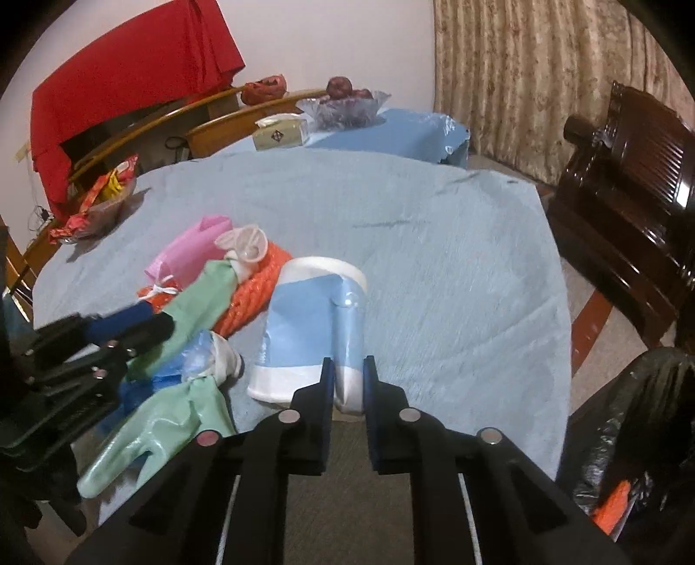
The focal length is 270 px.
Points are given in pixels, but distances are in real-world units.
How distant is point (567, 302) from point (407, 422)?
18.2cm

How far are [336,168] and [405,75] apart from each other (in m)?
2.068

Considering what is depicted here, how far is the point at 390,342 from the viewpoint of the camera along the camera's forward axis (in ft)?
0.588

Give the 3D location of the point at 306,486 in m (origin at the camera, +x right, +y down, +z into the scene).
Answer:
(-0.023, 0.106, 0.121)

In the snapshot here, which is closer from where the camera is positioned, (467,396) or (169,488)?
(169,488)

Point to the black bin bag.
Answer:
(629, 426)

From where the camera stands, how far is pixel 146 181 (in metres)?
0.633

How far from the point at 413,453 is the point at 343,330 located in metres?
0.067

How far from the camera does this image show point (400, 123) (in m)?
0.630

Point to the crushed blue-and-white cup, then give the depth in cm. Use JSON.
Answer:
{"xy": [304, 322], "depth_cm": 13.8}

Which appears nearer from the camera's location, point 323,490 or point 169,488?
point 169,488

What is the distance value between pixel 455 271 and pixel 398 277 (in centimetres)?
5.0

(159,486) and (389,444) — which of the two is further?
(389,444)

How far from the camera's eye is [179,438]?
0.112 m

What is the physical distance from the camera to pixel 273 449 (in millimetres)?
61

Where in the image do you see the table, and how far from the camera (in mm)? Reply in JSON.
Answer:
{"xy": [455, 243], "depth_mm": 239}

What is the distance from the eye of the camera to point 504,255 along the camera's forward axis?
0.220 metres

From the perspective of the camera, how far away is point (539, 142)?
130.5 centimetres

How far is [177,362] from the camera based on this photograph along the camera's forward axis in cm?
13.8

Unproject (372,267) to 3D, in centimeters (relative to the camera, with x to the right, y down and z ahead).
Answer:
(2.1, -2.5, 23.0)
